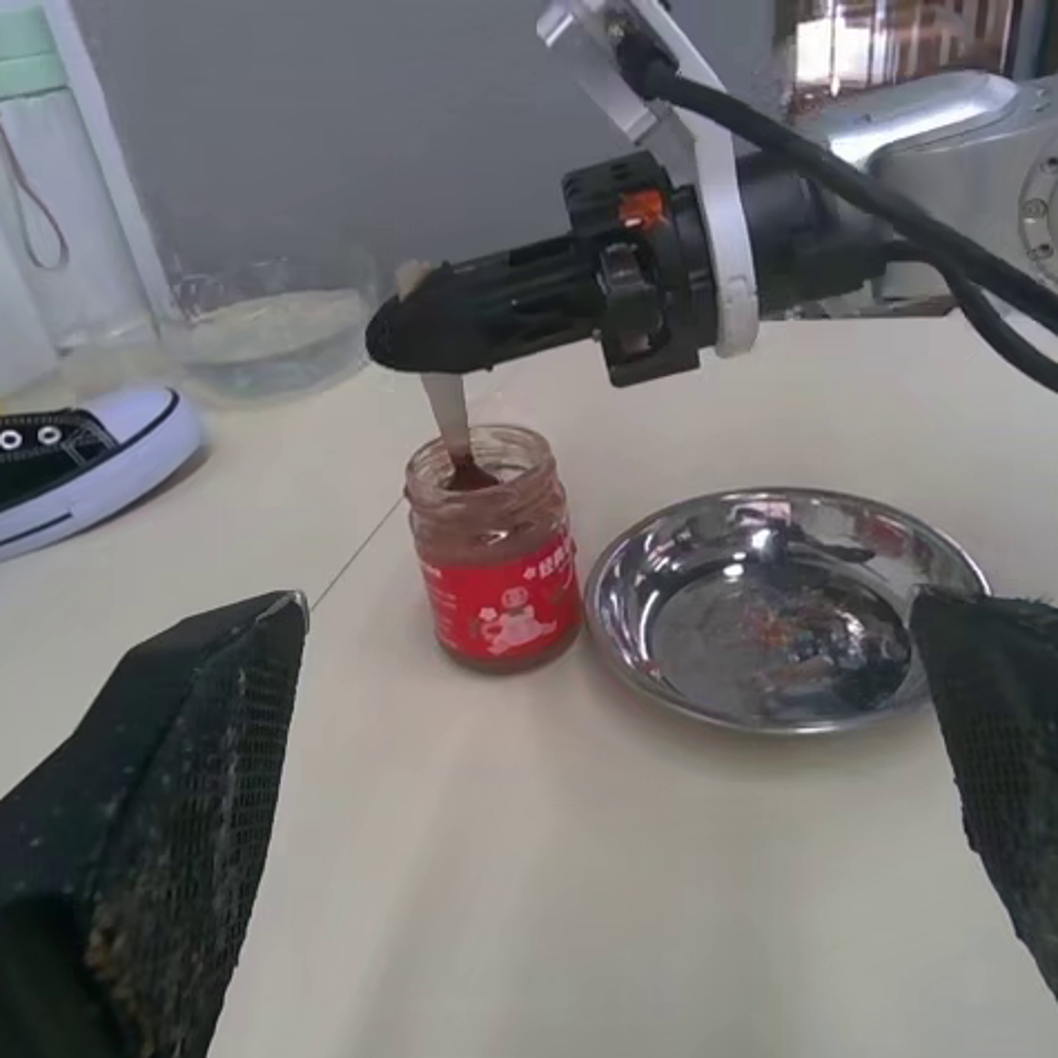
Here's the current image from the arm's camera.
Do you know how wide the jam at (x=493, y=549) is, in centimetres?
about 5.4 centimetres

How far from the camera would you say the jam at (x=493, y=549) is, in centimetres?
about 29.9 centimetres

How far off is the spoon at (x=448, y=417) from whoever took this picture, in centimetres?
about 30.3 centimetres

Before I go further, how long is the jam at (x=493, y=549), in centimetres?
about 8.6 centimetres

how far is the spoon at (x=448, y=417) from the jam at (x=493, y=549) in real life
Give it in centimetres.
about 4.8 centimetres

